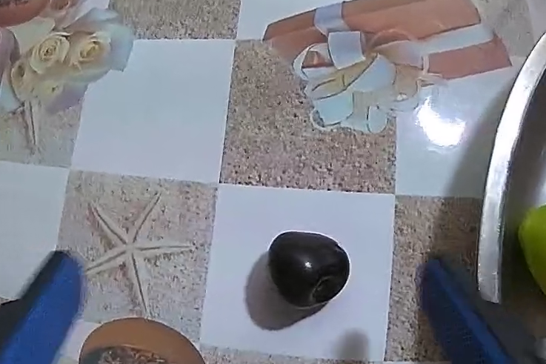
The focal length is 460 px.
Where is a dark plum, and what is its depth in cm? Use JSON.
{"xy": [308, 279], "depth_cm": 13.6}
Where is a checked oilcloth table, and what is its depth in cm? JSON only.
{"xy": [190, 98], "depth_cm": 18.5}
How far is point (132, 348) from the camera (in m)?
0.155
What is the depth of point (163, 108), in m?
0.185
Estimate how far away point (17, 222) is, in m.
0.179
